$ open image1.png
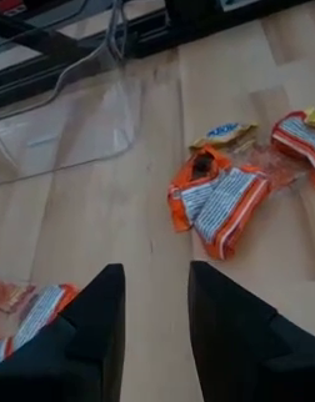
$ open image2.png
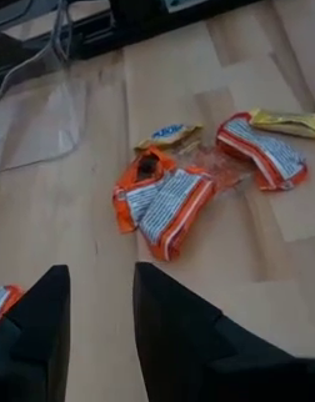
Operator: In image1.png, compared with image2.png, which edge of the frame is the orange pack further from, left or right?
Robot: left
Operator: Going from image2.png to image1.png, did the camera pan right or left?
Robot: left
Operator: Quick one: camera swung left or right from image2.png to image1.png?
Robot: left
